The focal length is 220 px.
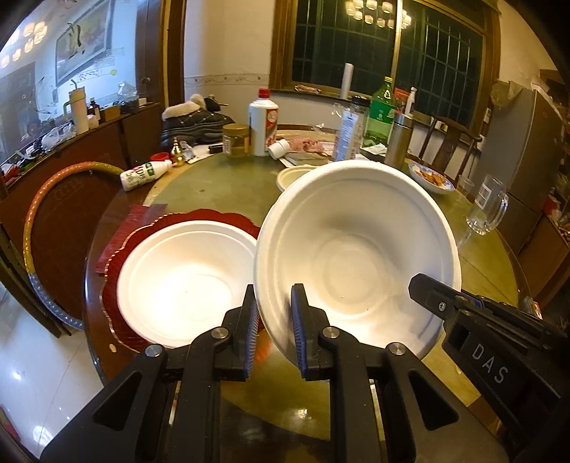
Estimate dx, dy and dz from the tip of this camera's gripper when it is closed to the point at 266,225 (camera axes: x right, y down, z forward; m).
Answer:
(-0.004, -0.039, -0.015)

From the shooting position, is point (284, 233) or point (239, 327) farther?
point (284, 233)

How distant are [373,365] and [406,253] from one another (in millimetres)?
104

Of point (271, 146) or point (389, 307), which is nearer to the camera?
point (389, 307)

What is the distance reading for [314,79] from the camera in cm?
146.4

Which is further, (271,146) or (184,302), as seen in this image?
(271,146)

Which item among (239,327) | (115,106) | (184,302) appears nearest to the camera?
(239,327)

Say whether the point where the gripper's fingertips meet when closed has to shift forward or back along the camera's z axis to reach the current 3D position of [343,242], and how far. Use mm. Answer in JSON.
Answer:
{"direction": "forward", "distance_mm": 26}

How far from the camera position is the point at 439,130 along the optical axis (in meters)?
1.21

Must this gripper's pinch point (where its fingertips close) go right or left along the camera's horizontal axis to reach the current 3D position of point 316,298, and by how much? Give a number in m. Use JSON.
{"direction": "right", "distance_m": 0.029}

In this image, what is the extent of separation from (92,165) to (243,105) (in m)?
1.28

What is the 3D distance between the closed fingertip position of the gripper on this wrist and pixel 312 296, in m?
0.03

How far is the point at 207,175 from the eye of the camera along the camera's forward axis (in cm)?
49.2

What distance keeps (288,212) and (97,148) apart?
1302mm

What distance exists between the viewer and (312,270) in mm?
148

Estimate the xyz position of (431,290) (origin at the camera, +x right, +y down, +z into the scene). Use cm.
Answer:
(9.7, 3.6, 10.7)

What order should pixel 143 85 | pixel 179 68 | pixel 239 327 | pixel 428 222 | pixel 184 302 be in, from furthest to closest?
1. pixel 179 68
2. pixel 143 85
3. pixel 184 302
4. pixel 428 222
5. pixel 239 327

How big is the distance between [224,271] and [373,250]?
165 mm

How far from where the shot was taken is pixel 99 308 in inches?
9.19

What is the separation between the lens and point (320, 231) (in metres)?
0.15

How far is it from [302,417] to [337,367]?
0.602 ft

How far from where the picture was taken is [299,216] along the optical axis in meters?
0.13

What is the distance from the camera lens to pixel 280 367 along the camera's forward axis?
214mm

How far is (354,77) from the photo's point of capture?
1.36 meters

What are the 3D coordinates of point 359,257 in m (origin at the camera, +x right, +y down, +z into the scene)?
(0.064, 0.018, 0.155)

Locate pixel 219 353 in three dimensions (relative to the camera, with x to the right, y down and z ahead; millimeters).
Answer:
(-20, 45, 72)

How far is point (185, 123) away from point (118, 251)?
0.54 m
